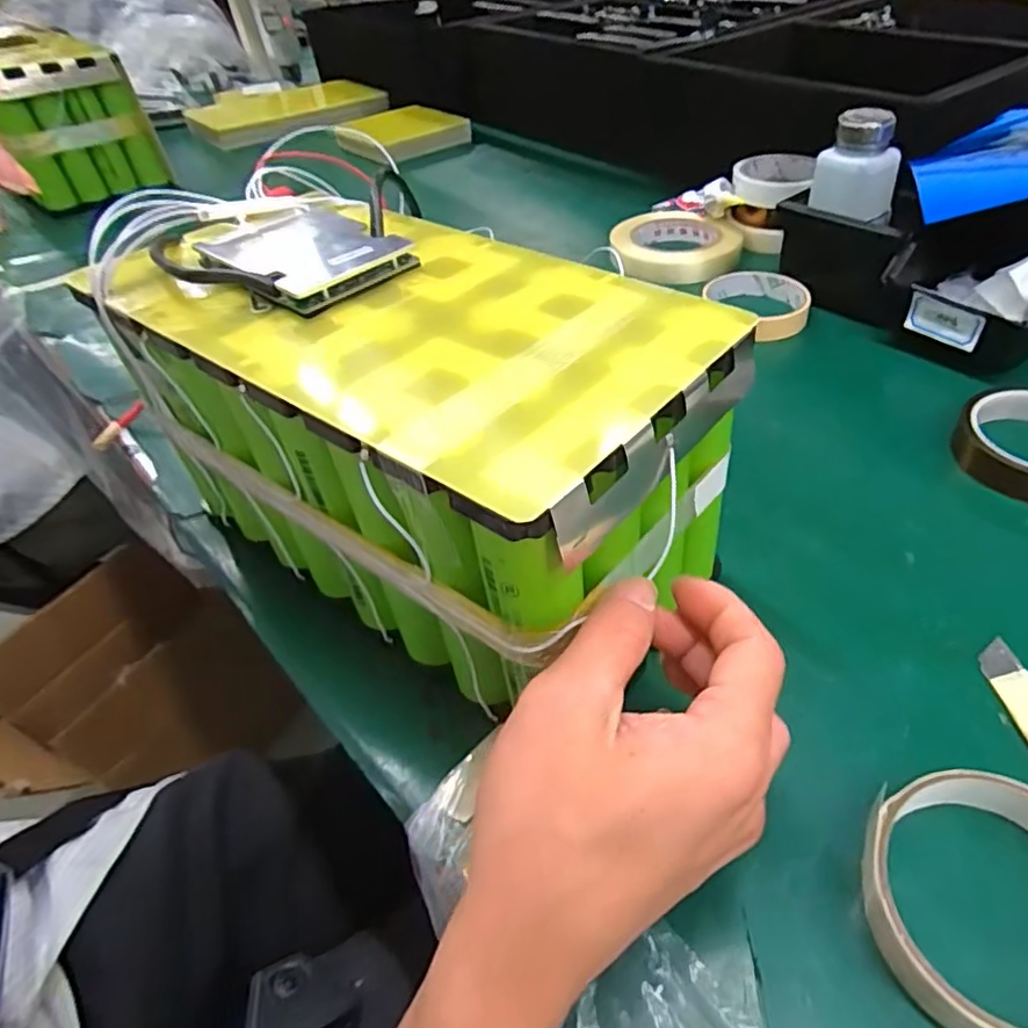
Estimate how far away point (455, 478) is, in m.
0.232
